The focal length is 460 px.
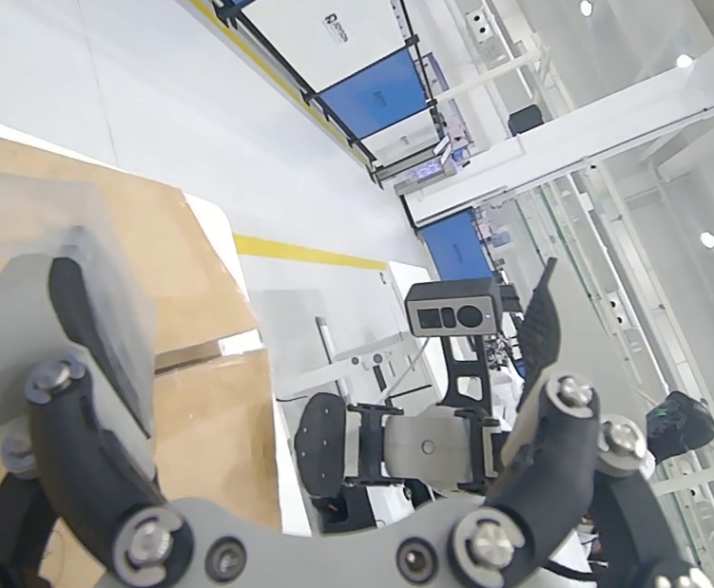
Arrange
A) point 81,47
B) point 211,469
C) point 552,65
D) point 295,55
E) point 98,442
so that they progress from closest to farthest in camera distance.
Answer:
point 98,442
point 211,469
point 81,47
point 295,55
point 552,65

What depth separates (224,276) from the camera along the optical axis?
291 mm

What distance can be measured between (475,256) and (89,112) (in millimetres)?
5708

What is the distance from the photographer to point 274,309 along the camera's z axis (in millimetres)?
2134

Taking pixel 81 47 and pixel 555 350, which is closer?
pixel 555 350

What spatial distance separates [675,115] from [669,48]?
0.924 meters

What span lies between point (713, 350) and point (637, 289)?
112.4 centimetres

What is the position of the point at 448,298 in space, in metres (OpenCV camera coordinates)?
(0.064, 0.003, 0.326)

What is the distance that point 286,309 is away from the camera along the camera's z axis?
224.7cm

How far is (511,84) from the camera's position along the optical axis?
609.4 cm

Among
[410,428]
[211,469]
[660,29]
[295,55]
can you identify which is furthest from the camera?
[660,29]

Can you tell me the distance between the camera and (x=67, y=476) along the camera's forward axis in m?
0.066

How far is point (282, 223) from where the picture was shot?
259.0 cm

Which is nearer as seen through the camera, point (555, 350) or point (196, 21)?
point (555, 350)

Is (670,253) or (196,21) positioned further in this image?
(670,253)

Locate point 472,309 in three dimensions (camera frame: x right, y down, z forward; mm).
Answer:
(80, 10, 325)

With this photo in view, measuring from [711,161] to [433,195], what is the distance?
320.2 centimetres

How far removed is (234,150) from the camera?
2290 mm

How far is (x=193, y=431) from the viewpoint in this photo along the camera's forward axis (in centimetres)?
23.6

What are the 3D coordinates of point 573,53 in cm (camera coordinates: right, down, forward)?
(285.8, -315.3, 576.7)

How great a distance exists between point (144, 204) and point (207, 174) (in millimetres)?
1844

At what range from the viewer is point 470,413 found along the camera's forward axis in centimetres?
28.6

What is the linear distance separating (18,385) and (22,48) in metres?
1.561
